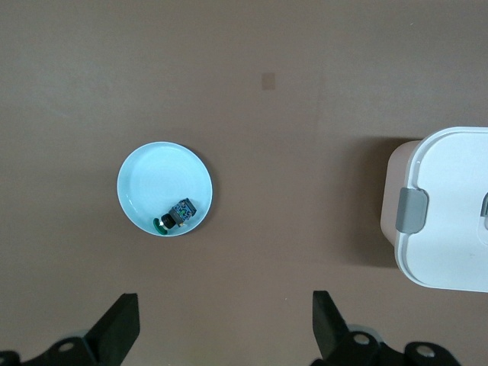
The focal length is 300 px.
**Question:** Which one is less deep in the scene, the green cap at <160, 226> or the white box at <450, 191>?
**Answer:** Should be the white box.

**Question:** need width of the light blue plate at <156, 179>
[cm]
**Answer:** I'd estimate 18.5 centimeters.

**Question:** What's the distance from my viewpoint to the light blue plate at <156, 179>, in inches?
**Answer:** It's roughly 22.7 inches from the lens.

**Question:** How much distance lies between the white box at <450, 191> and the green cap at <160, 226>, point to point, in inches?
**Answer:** Close to 18.8 inches.

